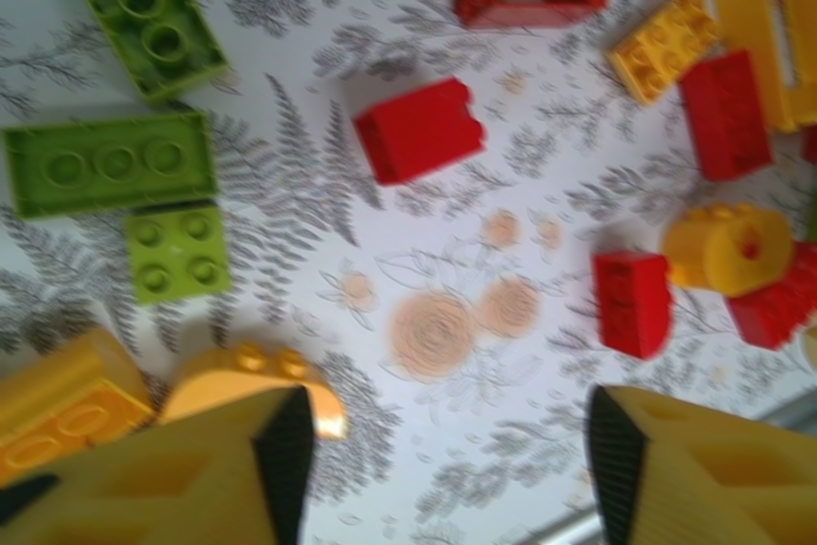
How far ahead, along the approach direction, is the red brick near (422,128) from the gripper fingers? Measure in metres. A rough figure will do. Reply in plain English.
The forward distance from the fingertips along the tool axis to the red brick near (422,128) is 0.14 m.
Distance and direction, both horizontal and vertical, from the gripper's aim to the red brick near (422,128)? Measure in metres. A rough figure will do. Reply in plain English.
The in-plane displacement between the gripper axis and the red brick near (422,128) amounts to 0.01 m left and 0.01 m up.
